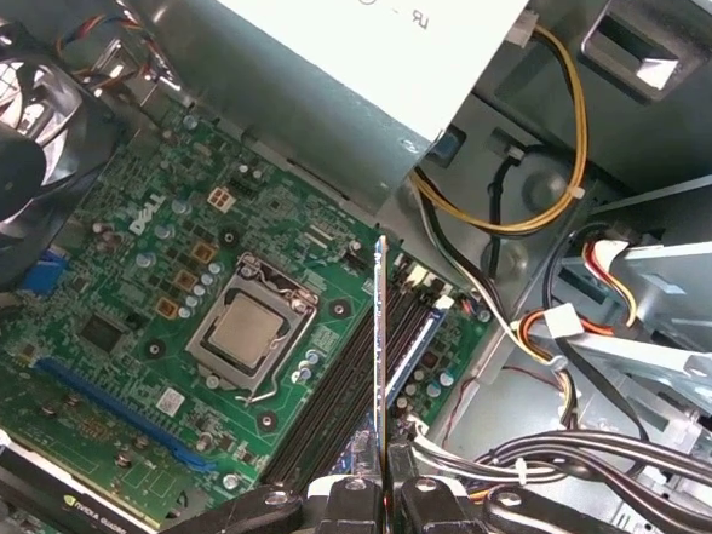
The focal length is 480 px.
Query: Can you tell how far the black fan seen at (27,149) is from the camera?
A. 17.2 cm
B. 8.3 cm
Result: A. 17.2 cm
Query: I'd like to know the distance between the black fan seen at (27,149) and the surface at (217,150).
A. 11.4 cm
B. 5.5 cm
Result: A. 11.4 cm
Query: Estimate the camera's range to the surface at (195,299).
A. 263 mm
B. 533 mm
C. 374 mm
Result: A. 263 mm
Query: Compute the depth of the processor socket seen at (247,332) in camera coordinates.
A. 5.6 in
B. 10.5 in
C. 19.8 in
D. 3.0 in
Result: B. 10.5 in
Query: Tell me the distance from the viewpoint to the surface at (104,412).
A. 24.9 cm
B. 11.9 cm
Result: A. 24.9 cm
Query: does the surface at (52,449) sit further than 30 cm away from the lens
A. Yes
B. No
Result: B. No
